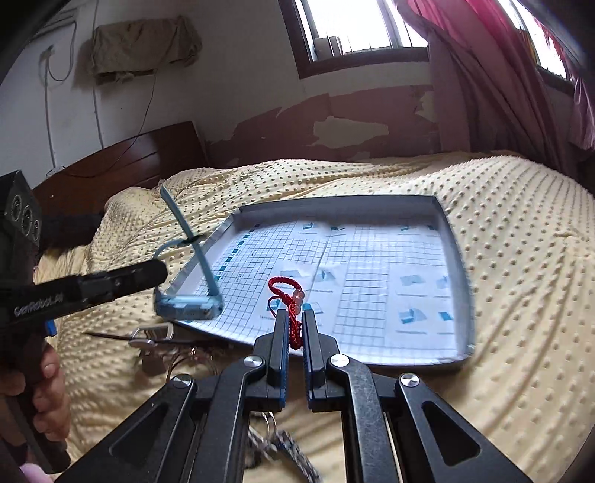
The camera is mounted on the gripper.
the spot at 283,274 camera range = 11.5 in
the spot at 438,145 depth from viewpoint = 29.8 in
the spot at 419,281 depth from viewpoint = 8.9 in
sensor-to-spot at 137,280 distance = 4.7 in
depth at the spot at 451,295 = 7.9 in
